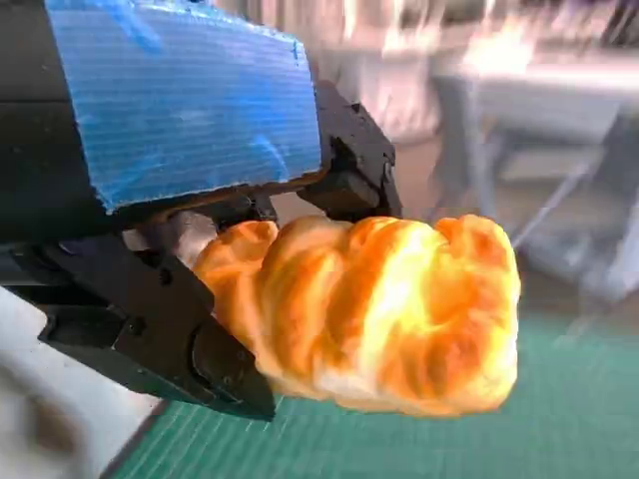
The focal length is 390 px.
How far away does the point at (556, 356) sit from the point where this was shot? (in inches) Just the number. 10.6
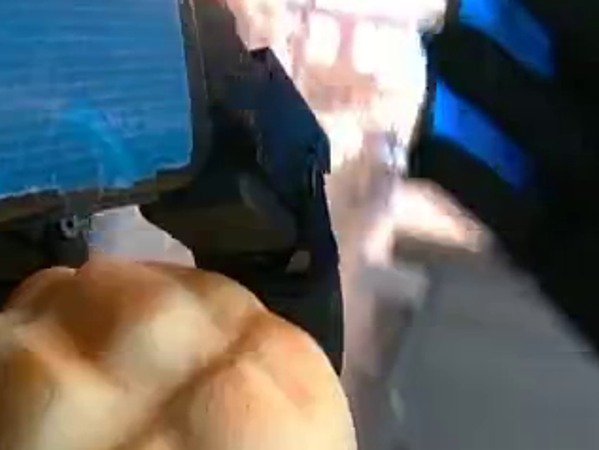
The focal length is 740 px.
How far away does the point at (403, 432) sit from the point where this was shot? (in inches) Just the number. 43.5
